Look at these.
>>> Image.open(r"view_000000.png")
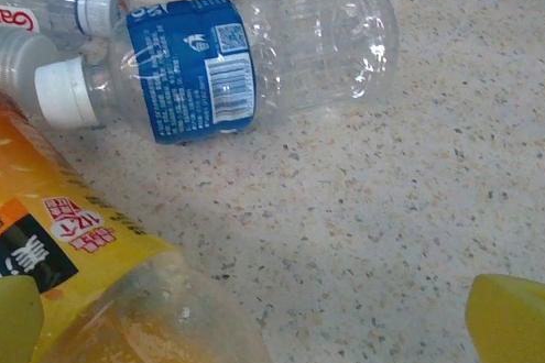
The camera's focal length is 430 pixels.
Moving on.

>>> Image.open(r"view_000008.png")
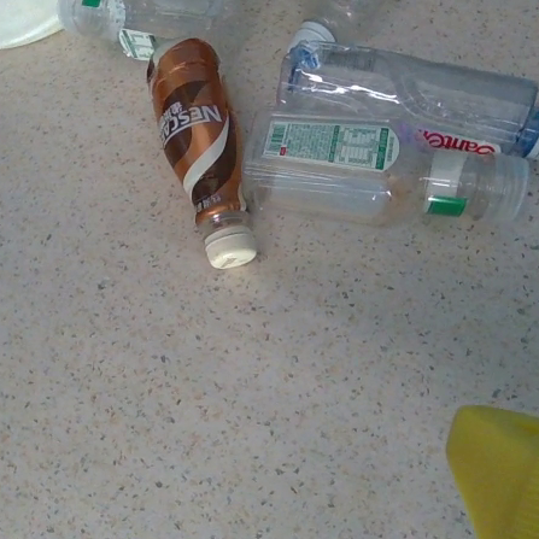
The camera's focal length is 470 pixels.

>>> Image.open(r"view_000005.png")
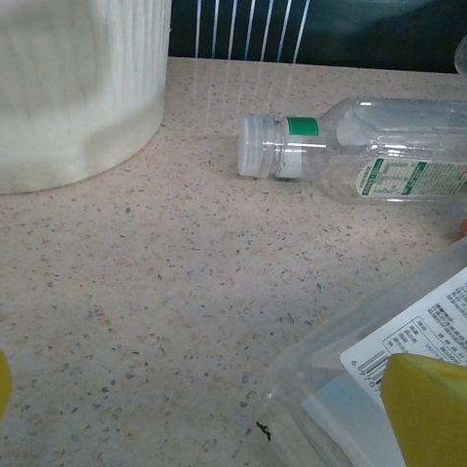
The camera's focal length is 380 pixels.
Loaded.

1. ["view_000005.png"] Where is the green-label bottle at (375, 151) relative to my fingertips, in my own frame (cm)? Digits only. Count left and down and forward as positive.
(-11.0, -1.2, +16.4)
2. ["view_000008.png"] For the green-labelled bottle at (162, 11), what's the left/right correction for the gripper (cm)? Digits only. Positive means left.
+3.6
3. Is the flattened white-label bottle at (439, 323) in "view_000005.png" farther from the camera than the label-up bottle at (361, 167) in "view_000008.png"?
no
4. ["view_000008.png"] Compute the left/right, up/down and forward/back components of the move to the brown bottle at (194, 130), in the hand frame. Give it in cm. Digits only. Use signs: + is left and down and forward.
(+1.0, -0.9, +24.5)
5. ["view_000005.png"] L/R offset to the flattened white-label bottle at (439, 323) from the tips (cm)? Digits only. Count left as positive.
-9.1
